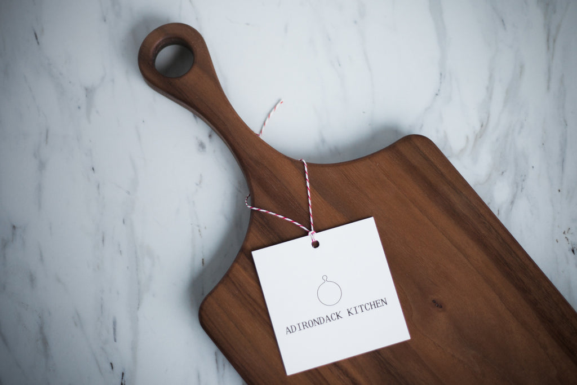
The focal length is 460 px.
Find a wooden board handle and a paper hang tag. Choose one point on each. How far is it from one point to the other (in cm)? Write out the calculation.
Wooden board handle: pixel (200, 91), depth ~ 28.1 cm
Paper hang tag: pixel (331, 296), depth ~ 27.1 cm
Offset across the image ~ 14.6 cm
Depth offset = 28.1 - 27.1 = 1.0 cm
Distance = sqrt(offset across the image**2 + depth offset**2) = sqrt(14.6**2 + 1.0**2) = 14.6 cm
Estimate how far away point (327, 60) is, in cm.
32.5
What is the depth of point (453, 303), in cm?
27.3
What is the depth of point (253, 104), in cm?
31.9
